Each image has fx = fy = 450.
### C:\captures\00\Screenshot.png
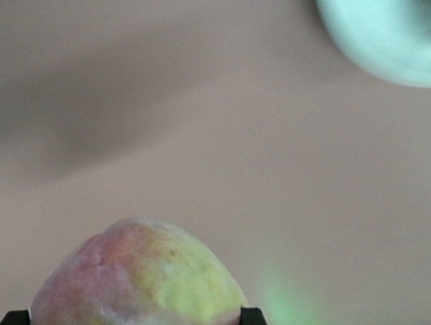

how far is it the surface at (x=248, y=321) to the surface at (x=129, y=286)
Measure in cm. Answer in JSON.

{"estimate_cm": 4.3}

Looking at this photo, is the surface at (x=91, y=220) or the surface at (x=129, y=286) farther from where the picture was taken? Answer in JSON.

{"estimate": "surface at (x=91, y=220)"}

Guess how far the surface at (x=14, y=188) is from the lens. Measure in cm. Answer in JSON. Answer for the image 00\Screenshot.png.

{"estimate_cm": 32.6}

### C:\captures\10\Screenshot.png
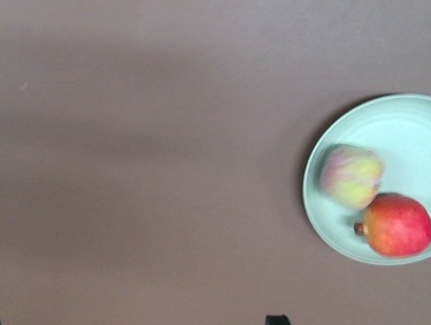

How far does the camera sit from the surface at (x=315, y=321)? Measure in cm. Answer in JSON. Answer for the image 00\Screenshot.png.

{"estimate_cm": 59.4}

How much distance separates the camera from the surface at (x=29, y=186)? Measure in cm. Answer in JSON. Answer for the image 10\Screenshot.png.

{"estimate_cm": 61.9}

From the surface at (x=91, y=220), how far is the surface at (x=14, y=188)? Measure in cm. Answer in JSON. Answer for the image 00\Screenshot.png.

{"estimate_cm": 7.1}

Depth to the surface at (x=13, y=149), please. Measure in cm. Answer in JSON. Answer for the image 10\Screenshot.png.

{"estimate_cm": 60.3}

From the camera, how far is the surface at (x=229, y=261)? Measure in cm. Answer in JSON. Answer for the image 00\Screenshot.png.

{"estimate_cm": 45.4}

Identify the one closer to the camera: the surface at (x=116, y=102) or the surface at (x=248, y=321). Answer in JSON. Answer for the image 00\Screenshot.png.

{"estimate": "surface at (x=248, y=321)"}

